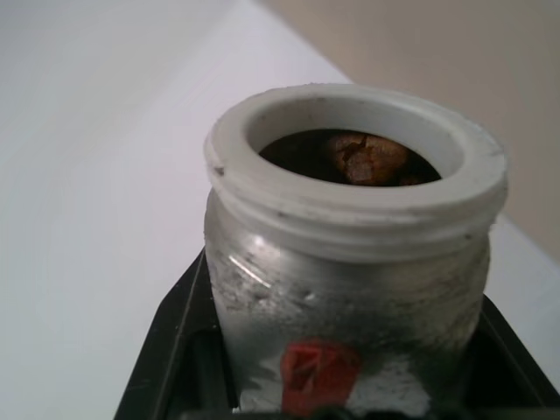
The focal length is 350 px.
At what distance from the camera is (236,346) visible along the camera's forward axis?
0.061 meters

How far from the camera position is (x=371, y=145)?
65 millimetres

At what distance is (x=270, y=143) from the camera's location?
6.6cm

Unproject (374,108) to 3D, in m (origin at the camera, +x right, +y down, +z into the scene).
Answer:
(0.017, -0.018, 0.061)

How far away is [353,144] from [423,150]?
0.50 inches

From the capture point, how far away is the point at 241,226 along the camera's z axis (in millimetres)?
55

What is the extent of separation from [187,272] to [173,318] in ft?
0.036

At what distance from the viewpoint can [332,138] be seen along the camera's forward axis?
6.8 centimetres

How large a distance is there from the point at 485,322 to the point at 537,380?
0.46 inches

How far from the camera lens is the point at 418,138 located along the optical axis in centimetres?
6.2

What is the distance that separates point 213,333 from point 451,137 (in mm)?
54

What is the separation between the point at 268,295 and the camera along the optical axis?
55 mm

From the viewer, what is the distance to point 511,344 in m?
0.064

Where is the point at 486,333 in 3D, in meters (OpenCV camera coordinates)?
(0.039, 0.024, 0.065)
